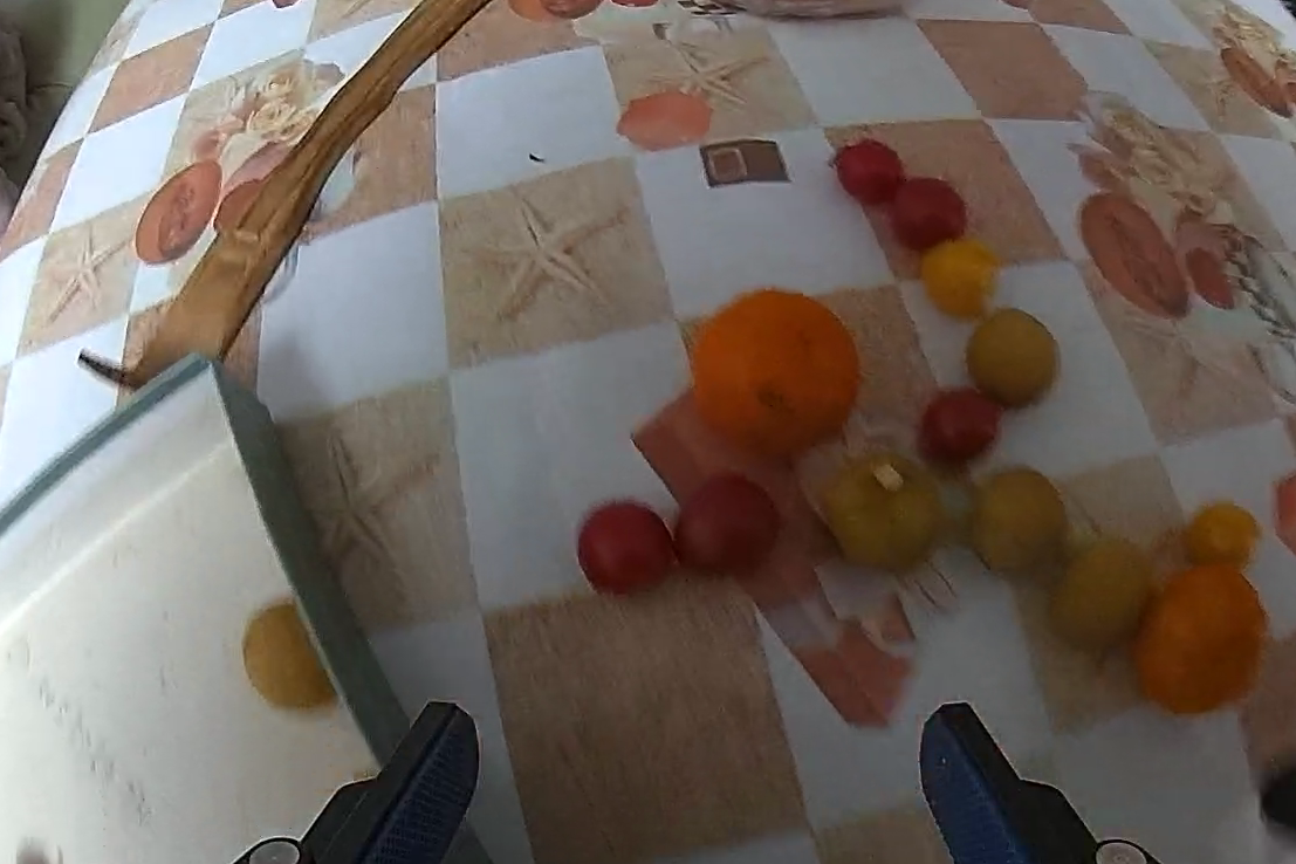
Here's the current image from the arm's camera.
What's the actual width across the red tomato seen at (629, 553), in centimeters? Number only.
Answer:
2.1
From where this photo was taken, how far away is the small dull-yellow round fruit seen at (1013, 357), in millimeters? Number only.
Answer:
165
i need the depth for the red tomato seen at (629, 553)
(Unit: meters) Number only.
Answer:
0.154
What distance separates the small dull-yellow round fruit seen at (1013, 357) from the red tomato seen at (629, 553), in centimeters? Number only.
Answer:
10.5
